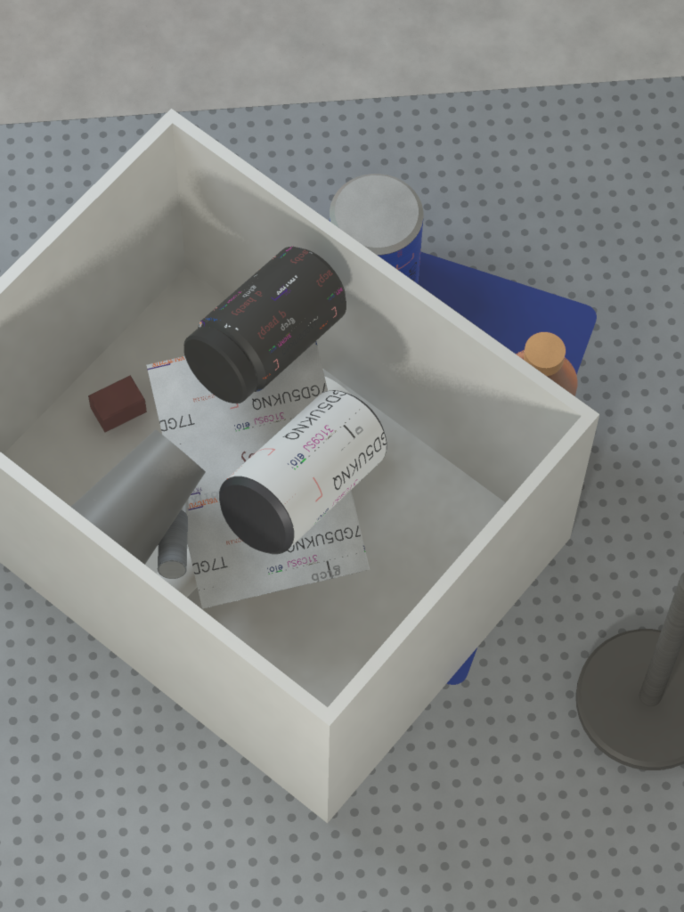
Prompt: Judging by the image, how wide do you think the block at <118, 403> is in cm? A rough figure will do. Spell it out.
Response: four centimetres

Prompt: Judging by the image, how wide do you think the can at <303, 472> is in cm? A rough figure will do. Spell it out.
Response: six centimetres

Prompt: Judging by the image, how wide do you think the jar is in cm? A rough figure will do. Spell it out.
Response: seven centimetres

